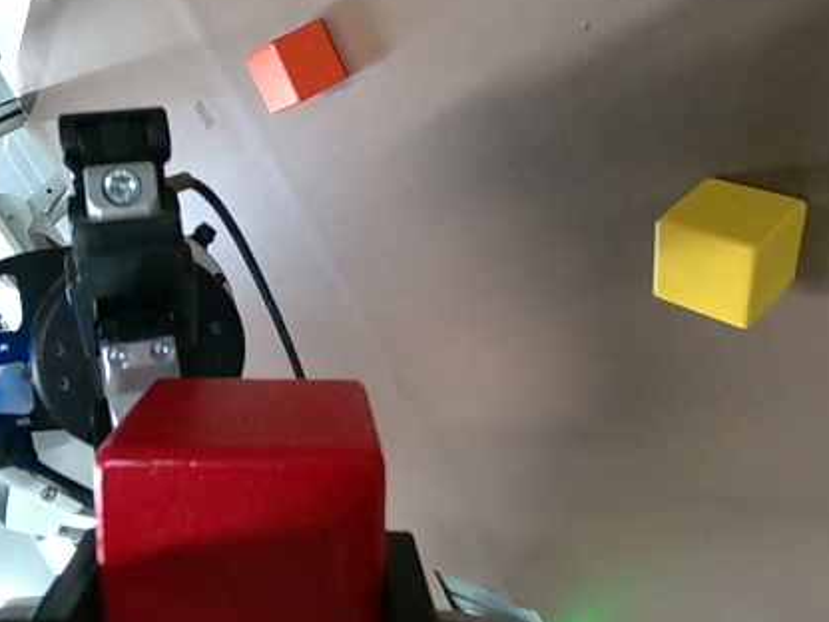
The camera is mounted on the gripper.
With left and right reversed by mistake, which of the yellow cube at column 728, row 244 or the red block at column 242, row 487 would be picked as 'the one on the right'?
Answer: the red block
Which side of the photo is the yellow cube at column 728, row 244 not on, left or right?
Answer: left
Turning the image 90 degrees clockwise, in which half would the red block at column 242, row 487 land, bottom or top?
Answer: top
